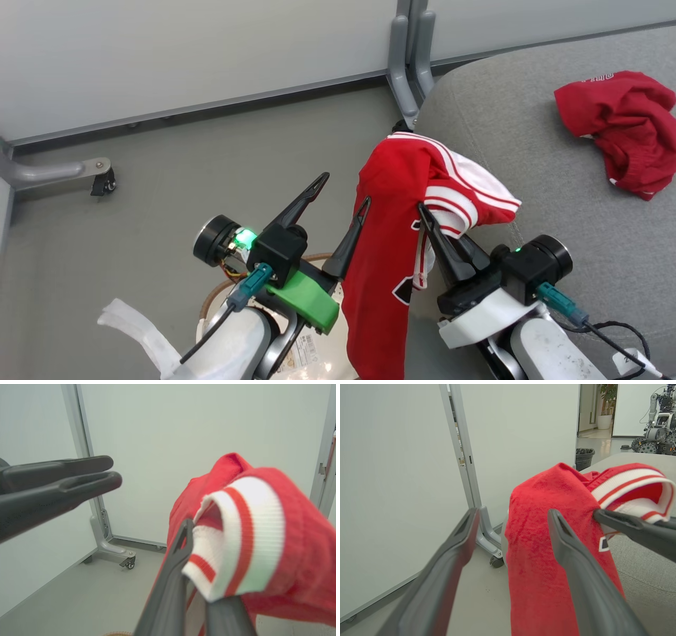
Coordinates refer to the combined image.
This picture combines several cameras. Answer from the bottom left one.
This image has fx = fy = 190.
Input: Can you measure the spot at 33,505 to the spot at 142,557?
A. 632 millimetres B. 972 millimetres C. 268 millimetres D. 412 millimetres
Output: B
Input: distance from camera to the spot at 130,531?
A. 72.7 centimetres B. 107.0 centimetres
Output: B
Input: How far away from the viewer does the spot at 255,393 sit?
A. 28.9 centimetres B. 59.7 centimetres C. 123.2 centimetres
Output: B
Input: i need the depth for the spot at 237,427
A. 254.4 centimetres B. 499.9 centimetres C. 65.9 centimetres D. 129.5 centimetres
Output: C
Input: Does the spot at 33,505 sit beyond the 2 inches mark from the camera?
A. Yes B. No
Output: A
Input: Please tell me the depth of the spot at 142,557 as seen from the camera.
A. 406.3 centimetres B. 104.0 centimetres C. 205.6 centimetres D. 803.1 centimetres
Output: B
